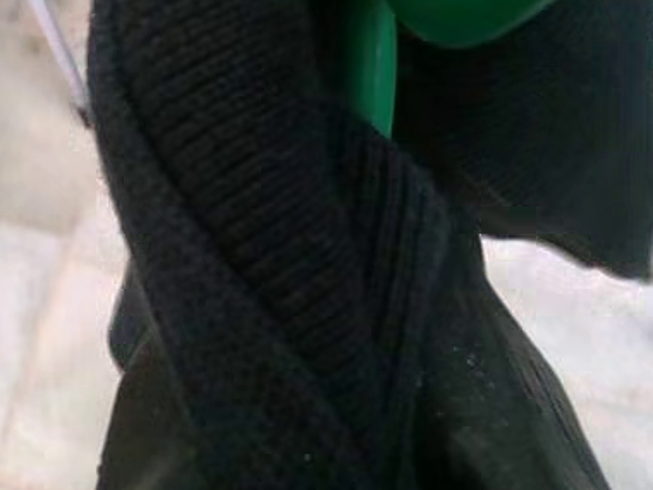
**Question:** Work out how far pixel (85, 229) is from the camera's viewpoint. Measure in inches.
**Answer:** The depth is 32.0 in.

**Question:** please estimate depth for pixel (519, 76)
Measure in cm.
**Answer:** Around 8.0 cm.

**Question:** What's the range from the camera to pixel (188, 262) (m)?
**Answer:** 0.056 m.

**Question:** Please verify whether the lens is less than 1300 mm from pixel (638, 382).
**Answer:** yes

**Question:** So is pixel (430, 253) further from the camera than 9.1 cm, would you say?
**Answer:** no

